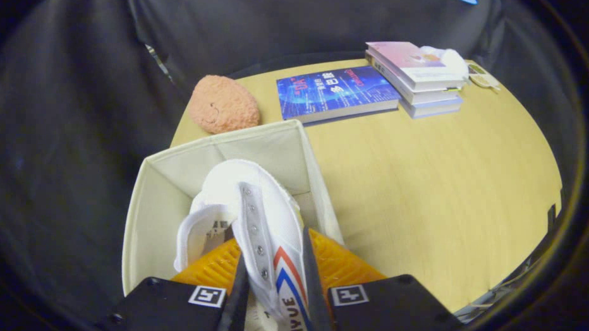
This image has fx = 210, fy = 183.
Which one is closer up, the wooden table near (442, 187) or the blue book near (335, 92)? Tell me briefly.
Looks like the wooden table.
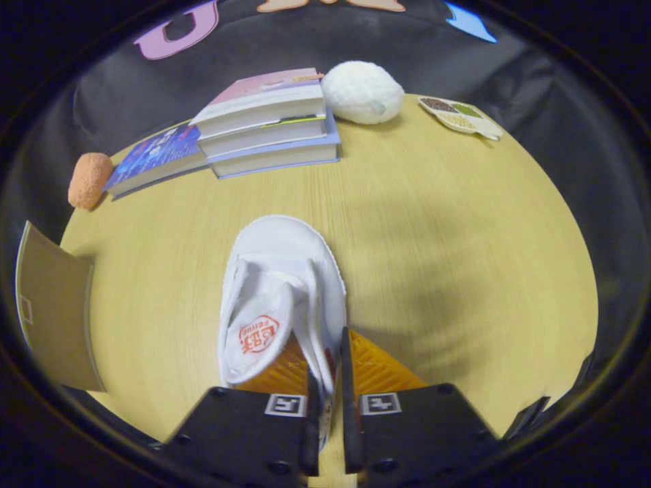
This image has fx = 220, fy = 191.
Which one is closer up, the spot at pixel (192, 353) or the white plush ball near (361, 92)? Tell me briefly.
Looks like the spot at pixel (192, 353).
